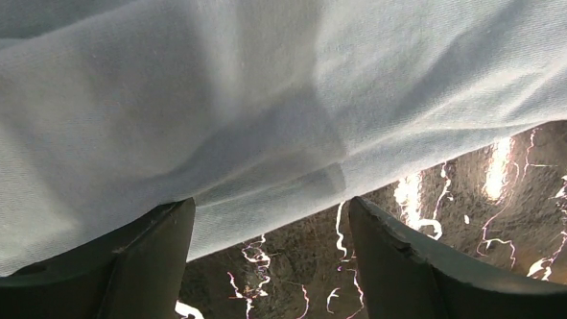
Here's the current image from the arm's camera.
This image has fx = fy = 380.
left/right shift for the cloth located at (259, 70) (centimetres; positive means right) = -0.3
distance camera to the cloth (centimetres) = 12.0
